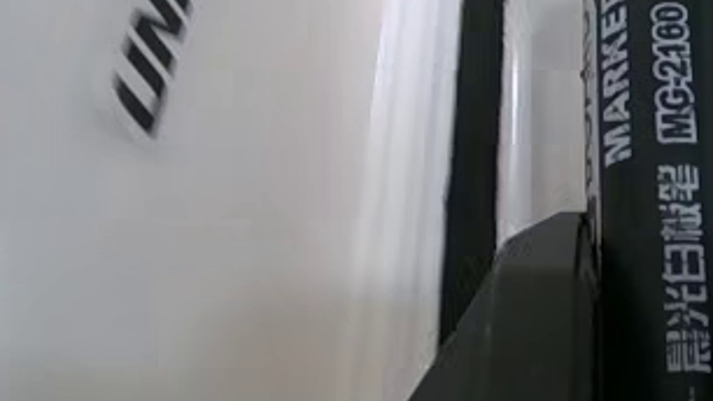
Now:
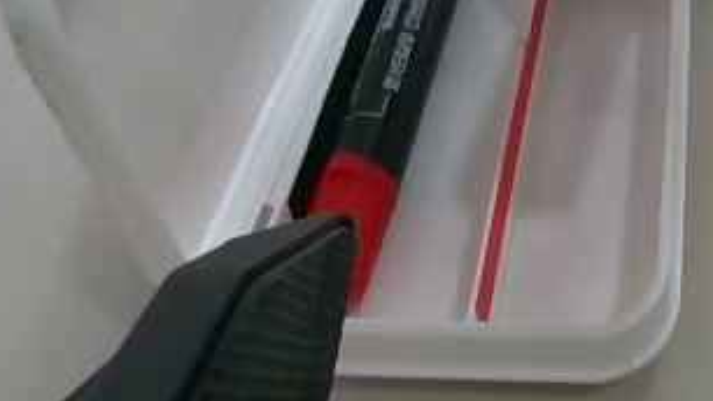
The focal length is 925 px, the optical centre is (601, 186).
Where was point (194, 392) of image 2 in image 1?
on the gripper
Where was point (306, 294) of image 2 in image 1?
on the gripper
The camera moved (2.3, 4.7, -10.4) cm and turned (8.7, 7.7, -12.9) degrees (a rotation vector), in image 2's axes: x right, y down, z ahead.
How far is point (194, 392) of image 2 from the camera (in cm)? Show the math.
In image 1: it moves with the camera, so can't triangulate
Depth by eye ≈ 6.4 cm
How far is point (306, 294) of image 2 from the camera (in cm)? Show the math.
In image 1: it moves with the camera, so can't triangulate
Depth by eye ≈ 8.6 cm
